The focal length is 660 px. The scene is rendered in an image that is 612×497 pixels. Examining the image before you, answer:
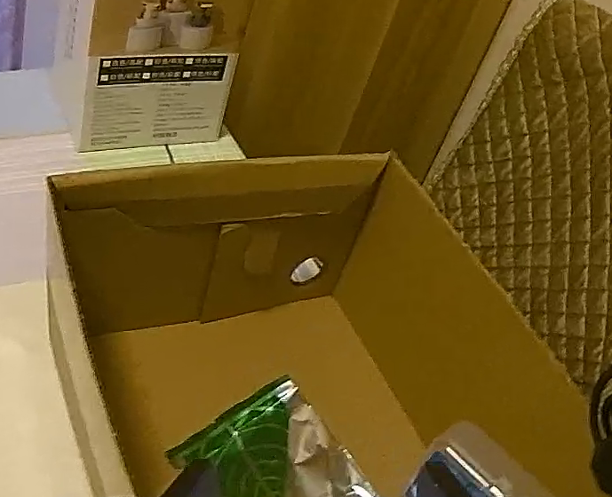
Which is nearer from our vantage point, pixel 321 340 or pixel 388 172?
pixel 388 172

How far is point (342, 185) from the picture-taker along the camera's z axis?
0.405 m

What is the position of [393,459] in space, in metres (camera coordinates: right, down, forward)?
(0.055, 0.132, 0.401)

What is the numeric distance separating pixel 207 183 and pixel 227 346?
125 mm

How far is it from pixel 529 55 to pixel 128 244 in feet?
2.058

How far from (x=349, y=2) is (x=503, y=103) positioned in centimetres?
24.3

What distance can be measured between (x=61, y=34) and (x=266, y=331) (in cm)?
33.3

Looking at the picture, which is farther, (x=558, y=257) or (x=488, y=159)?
(x=488, y=159)

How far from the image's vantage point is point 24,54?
4.629 ft

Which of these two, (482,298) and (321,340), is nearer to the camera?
(482,298)

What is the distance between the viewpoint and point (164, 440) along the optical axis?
36.6 centimetres

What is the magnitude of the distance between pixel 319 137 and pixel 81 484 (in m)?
0.647

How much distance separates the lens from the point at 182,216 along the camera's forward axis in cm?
36.5

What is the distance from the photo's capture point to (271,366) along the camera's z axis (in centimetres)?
43.1

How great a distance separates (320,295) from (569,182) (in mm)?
436

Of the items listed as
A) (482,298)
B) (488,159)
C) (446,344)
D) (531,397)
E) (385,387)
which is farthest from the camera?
(488,159)

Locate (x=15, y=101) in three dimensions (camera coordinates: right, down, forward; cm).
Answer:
(-27.0, -14.2, 57.0)

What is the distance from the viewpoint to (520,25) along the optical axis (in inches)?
34.34

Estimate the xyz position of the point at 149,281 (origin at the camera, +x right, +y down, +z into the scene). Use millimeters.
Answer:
(-94, 19, 392)

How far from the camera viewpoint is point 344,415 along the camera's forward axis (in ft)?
1.367

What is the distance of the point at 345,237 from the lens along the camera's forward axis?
44.9cm

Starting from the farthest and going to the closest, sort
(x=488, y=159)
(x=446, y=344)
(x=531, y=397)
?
(x=488, y=159)
(x=446, y=344)
(x=531, y=397)

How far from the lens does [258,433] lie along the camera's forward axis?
34.1 cm
